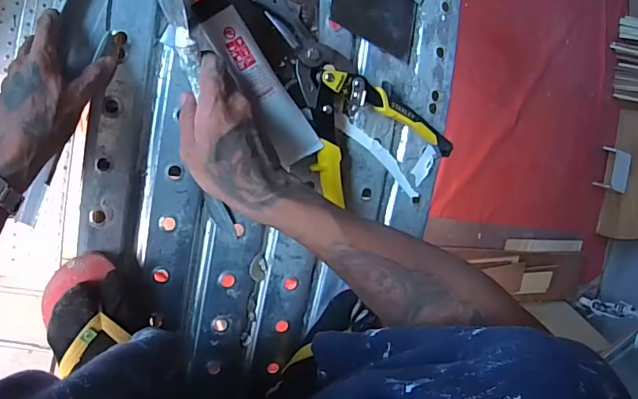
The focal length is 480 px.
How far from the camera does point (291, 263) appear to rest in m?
0.51

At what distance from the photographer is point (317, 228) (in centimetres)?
36.6

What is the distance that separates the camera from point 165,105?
42.7 centimetres

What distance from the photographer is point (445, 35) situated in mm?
527

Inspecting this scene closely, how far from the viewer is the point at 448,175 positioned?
3894 millimetres

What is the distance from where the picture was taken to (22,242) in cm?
159.7

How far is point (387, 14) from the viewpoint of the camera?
49.0cm

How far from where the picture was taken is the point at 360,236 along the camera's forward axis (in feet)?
1.18

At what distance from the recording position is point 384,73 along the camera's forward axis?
501 mm
